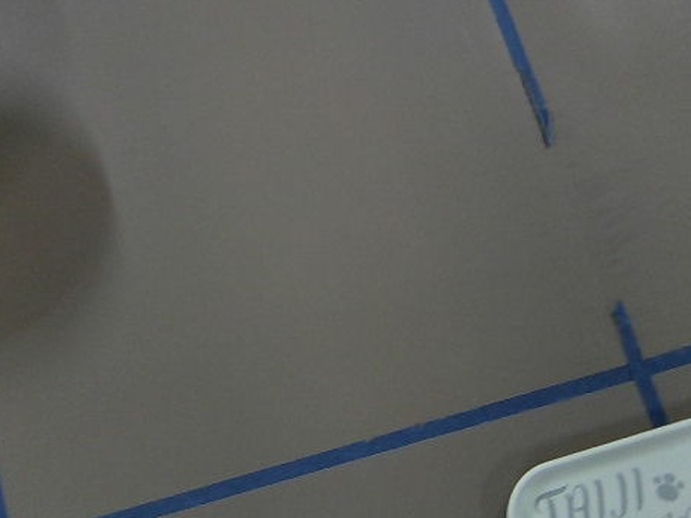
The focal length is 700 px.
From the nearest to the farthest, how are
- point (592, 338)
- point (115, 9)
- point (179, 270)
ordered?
point (592, 338) → point (179, 270) → point (115, 9)

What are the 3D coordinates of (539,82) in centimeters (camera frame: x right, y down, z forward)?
(12.4, -11.3, 44.3)

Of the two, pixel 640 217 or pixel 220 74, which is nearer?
pixel 640 217

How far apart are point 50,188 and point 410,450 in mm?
287

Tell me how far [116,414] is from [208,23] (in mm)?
263

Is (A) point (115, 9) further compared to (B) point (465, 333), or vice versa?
(A) point (115, 9)

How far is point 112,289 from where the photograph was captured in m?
0.450

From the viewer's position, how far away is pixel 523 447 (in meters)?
0.415

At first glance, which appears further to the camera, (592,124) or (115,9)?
(115,9)

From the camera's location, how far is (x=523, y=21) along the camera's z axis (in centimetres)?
45.0

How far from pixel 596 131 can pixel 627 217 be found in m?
0.057

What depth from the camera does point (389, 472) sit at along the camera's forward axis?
420 millimetres

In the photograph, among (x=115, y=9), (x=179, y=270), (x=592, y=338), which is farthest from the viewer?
(x=115, y=9)

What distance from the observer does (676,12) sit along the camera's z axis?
1.448ft

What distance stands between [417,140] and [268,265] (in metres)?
0.124

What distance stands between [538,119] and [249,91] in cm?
18.8

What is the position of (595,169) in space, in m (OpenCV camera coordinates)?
(0.155, -0.056, 0.433)

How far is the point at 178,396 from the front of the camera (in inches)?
17.21

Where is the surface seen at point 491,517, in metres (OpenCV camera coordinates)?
(0.084, 0.149, 0.411)

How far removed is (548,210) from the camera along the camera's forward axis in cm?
43.2

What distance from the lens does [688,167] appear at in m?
0.428

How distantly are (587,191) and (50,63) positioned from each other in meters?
0.367

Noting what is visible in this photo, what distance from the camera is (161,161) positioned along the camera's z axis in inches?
18.08
